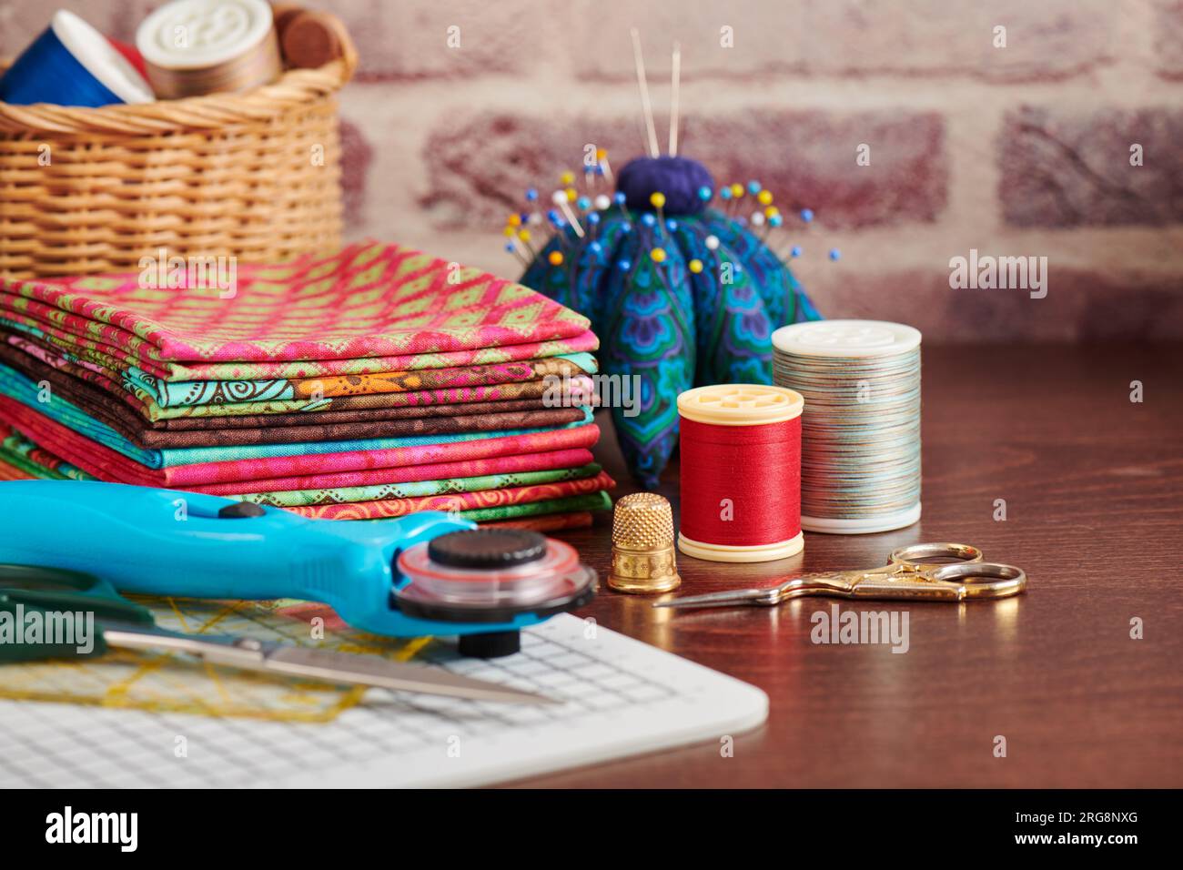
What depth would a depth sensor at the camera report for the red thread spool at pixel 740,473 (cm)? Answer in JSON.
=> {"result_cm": 59.3}
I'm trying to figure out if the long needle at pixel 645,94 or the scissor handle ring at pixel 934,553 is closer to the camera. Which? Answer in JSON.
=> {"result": "scissor handle ring"}
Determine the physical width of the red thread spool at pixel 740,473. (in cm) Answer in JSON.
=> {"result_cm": 2.9}
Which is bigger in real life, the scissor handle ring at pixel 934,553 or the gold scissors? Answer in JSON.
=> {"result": "gold scissors"}
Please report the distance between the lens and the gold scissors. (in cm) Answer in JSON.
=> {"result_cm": 56.5}
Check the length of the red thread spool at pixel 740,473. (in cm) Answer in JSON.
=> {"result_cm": 4.5}
